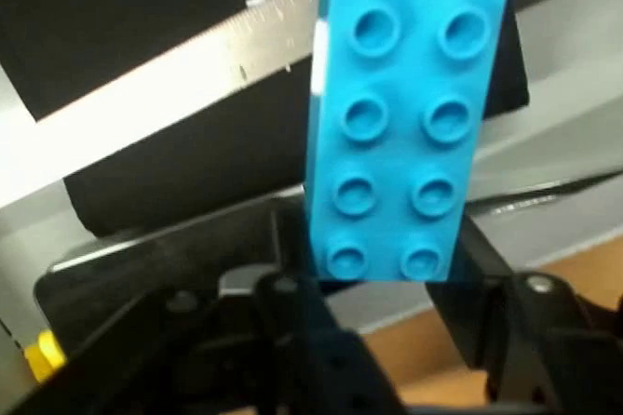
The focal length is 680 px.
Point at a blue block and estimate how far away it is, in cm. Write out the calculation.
Pixel: (408, 25)
Opposite edges: (310, 113), (478, 132)
Size in pixels = √((478 - 310)² + (132 - 113)²) = 169 px
Actual size ≈ 3.4 cm
Distance from the camera = focal length × actual size / size in pixels = 680 × 3.4 / 169 = 13.7 cm
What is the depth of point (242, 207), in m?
0.344
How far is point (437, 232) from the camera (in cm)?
15.1
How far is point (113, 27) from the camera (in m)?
0.307
